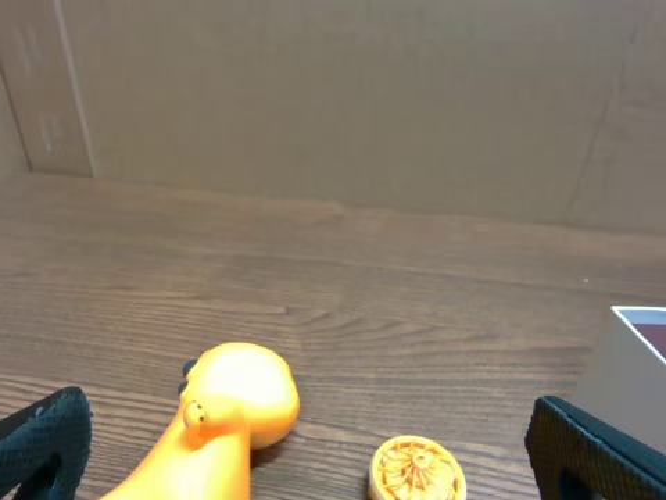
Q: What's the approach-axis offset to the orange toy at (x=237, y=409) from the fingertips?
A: 101 millimeters
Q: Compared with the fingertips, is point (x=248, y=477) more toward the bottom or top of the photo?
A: bottom
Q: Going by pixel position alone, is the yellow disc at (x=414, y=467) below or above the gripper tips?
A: below
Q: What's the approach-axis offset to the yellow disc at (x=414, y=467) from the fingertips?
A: 100 millimeters
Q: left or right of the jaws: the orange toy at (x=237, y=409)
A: left
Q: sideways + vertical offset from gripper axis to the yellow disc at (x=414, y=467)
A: right 56 millimeters, down 144 millimeters
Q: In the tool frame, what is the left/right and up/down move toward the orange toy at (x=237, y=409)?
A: left 38 millimeters, down 102 millimeters
